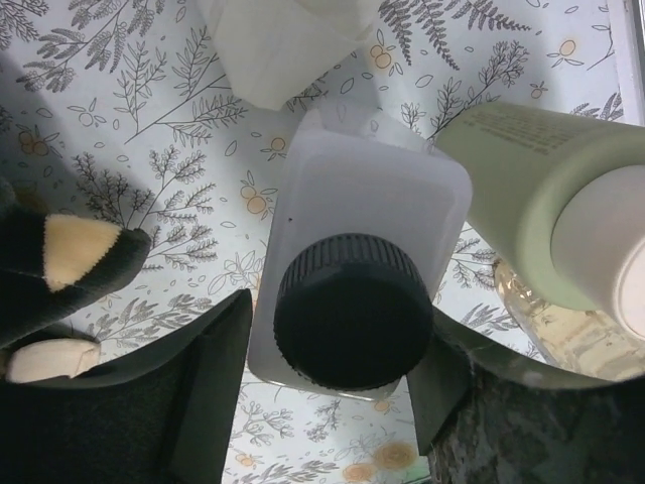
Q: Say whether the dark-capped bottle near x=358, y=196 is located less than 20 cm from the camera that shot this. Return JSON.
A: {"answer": true}
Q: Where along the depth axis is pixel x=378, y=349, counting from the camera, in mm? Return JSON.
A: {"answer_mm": 88}
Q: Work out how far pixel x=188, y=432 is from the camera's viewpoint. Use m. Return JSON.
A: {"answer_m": 0.083}
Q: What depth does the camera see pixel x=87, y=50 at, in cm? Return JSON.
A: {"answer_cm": 22.0}
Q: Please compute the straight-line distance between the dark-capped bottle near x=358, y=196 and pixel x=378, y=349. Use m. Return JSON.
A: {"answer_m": 0.035}
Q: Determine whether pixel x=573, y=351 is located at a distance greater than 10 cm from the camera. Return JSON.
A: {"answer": true}
